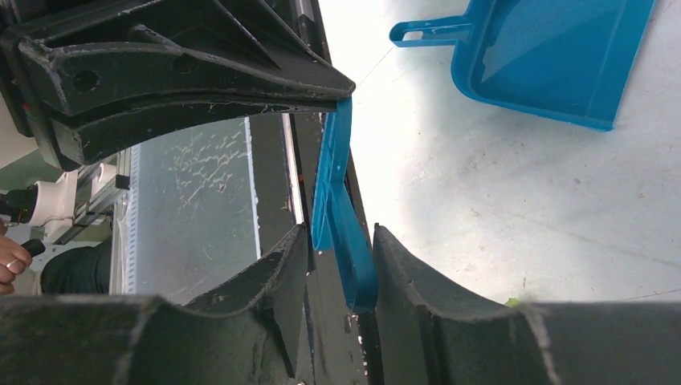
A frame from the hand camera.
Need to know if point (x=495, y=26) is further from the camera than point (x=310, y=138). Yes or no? No
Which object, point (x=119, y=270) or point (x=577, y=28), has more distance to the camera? Point (x=119, y=270)
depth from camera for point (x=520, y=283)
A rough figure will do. 24 centimetres
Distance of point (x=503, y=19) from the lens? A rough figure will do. 28 centimetres
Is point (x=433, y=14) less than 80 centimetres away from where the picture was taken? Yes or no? Yes
